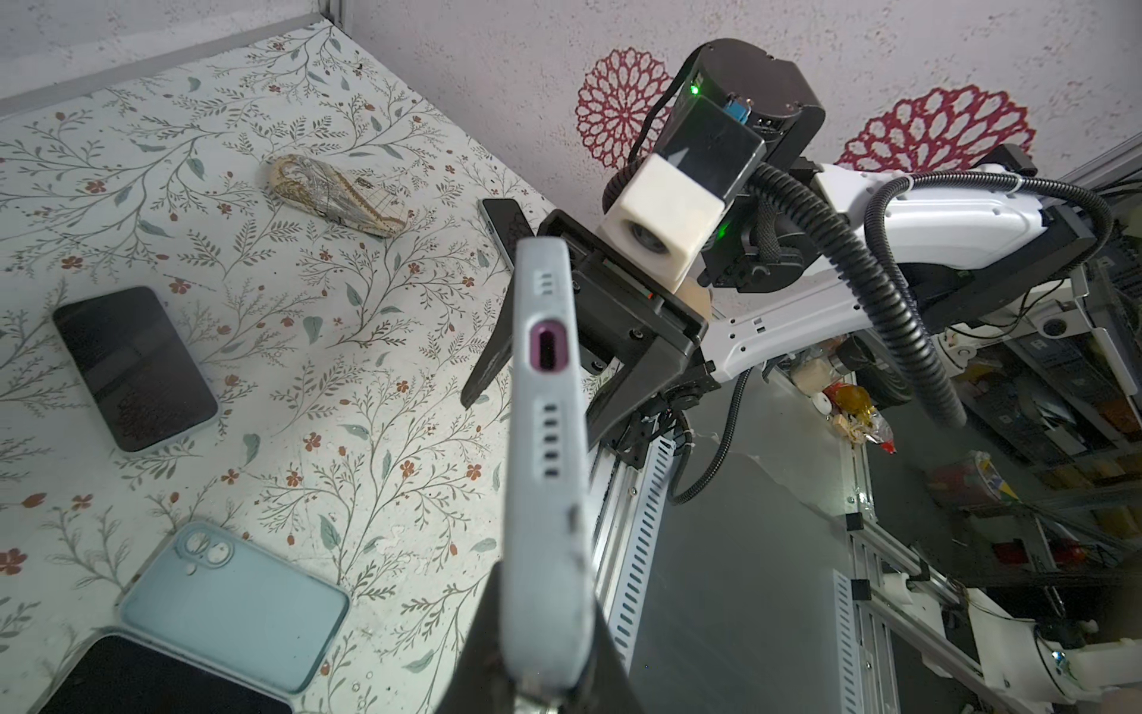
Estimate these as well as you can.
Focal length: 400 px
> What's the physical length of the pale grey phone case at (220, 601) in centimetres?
14.7 cm.
